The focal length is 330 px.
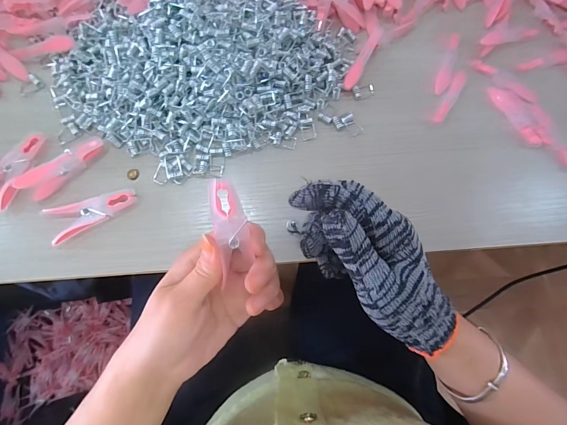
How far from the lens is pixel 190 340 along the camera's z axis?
0.225 meters

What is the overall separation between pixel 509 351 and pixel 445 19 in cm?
100.9

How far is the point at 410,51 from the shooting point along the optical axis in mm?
363

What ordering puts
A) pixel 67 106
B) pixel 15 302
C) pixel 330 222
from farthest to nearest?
pixel 15 302, pixel 67 106, pixel 330 222

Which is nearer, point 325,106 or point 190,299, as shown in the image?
point 190,299

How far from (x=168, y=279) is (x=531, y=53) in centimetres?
43.6

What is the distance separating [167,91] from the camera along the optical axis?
31.3 cm

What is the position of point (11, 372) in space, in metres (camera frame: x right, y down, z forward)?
(-0.744, 0.437, 0.899)

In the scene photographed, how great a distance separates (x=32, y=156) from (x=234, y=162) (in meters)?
0.191

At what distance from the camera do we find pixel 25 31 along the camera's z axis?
0.330m

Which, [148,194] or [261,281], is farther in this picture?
[148,194]

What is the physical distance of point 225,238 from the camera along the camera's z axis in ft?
0.711

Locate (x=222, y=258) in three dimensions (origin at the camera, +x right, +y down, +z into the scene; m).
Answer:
(-0.041, 0.031, 0.220)

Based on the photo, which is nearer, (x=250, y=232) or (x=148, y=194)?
(x=250, y=232)

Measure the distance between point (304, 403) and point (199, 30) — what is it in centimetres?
36.6

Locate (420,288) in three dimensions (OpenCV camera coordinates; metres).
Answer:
(0.091, 0.050, 0.217)

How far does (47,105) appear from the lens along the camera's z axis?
336 mm

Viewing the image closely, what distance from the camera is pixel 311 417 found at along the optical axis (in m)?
0.274

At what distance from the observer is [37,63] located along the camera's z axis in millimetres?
339

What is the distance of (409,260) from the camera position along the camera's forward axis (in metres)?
0.214

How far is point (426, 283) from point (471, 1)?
0.351m

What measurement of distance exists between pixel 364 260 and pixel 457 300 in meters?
1.104

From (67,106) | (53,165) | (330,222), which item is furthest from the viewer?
(67,106)
